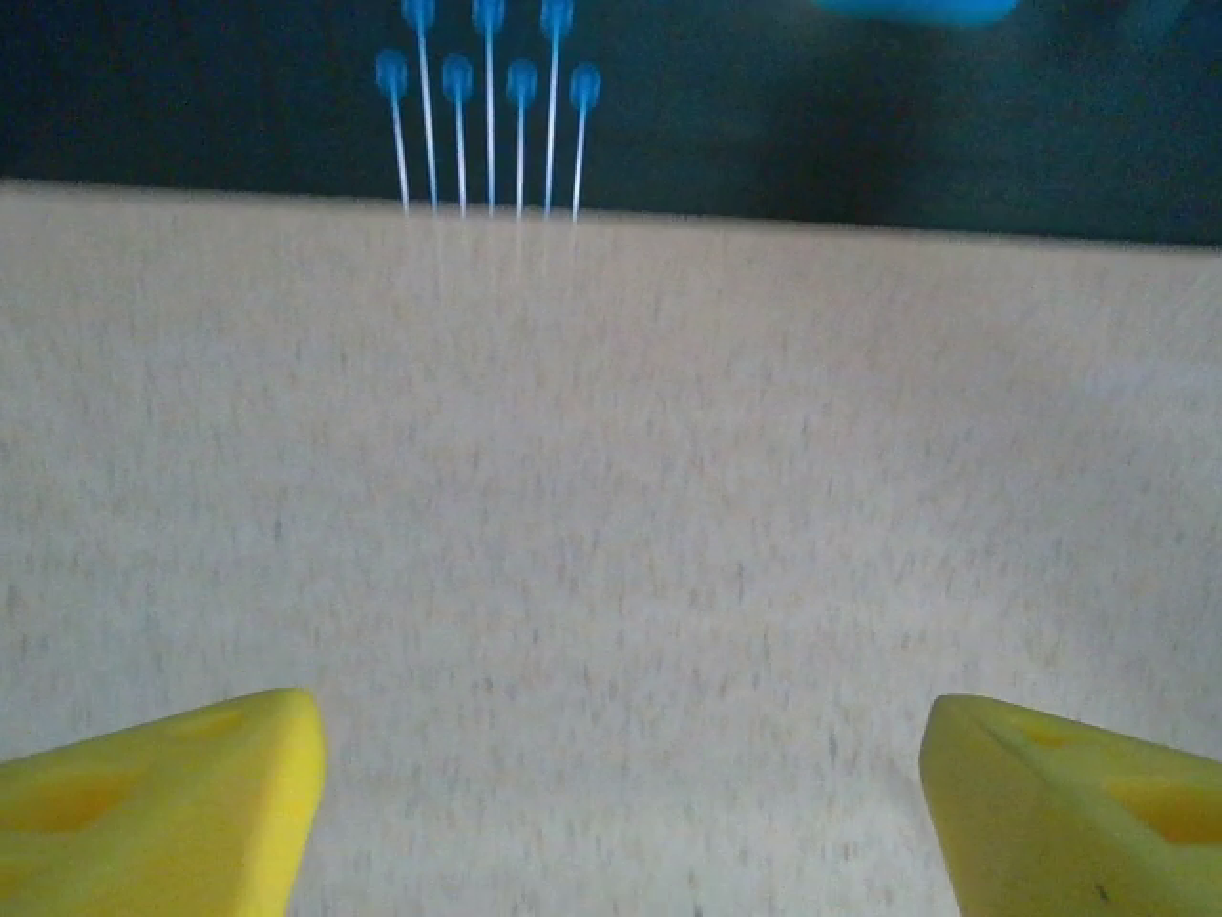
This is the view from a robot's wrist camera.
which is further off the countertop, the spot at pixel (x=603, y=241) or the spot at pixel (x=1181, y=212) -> the spot at pixel (x=1181, y=212)
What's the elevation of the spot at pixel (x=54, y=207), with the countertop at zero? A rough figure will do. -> 0 millimetres
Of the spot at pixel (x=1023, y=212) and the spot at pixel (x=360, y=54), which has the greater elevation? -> the spot at pixel (x=360, y=54)
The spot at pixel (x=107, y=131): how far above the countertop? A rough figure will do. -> 38 millimetres
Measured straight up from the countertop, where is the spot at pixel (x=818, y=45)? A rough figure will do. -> 118 millimetres
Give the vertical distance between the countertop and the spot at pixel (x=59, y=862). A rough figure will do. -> 231 millimetres
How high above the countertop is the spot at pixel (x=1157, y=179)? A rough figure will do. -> 52 millimetres
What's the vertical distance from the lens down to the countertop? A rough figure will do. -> 300 millimetres
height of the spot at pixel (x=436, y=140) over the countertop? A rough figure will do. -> 45 millimetres
